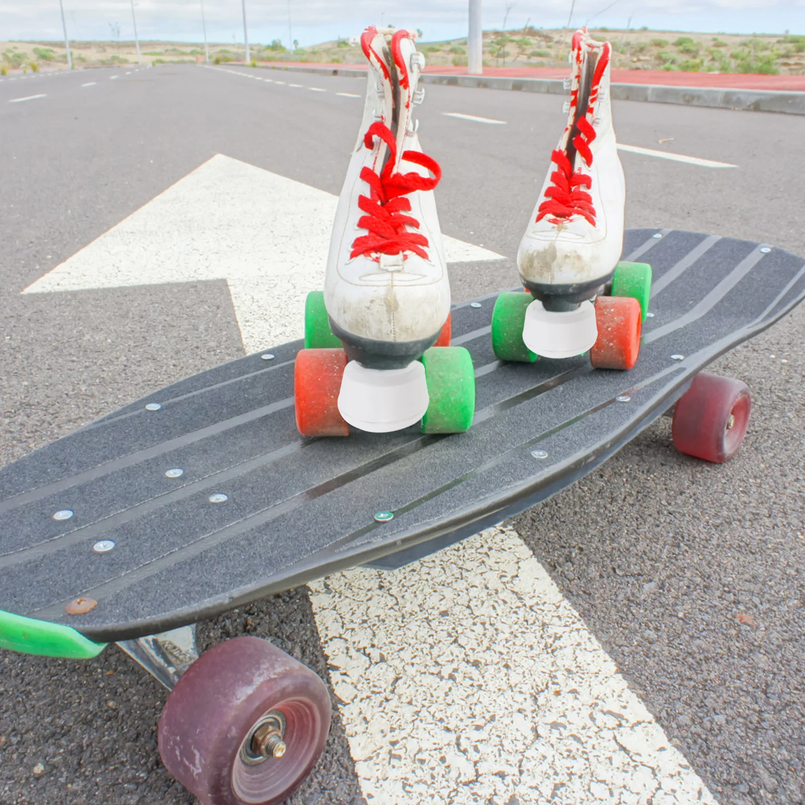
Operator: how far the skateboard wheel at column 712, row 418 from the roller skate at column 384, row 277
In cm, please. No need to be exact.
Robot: 32
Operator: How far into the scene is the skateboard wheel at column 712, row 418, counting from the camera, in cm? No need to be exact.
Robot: 85
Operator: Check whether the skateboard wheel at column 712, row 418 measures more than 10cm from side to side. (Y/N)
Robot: N
